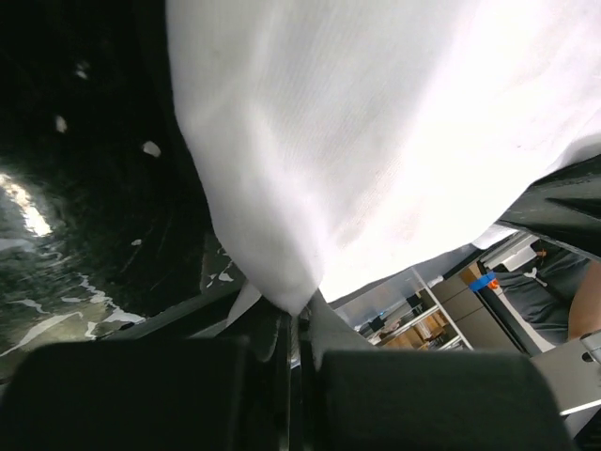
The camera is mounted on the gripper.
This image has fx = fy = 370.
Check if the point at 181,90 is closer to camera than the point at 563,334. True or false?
true

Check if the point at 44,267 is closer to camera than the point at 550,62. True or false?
true

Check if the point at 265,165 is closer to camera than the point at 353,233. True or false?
true

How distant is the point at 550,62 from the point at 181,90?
It comes to 10.4 centimeters.

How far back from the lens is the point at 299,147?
Approximately 8.0 centimeters.

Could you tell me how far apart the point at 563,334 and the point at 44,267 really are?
I get 160.5 centimeters.

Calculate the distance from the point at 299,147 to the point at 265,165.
It comes to 0.9 centimeters.

